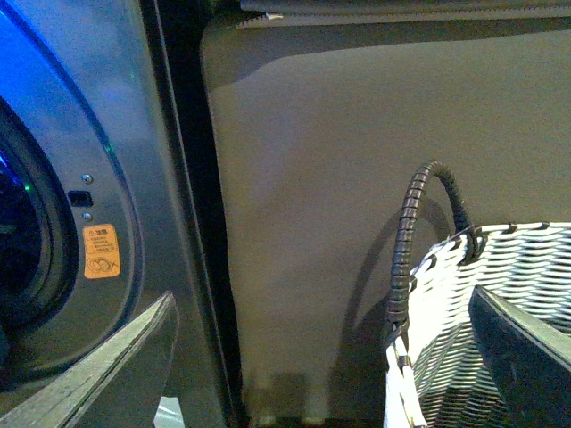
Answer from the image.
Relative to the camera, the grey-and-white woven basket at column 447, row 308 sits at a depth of 31.6cm.
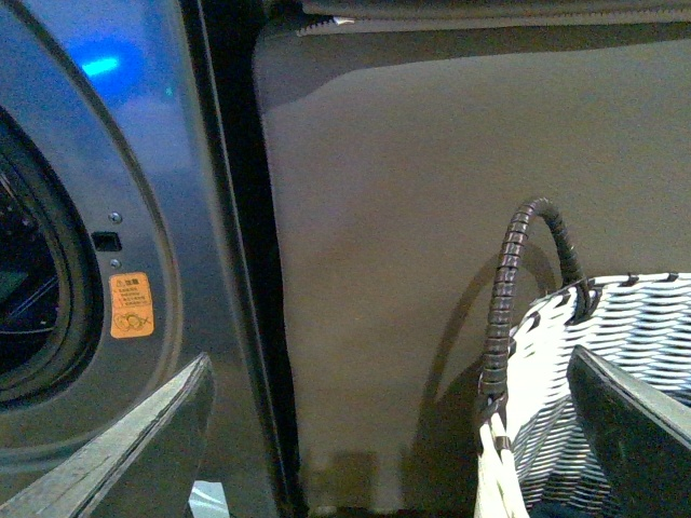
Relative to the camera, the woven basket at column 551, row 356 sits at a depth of 29.2cm.
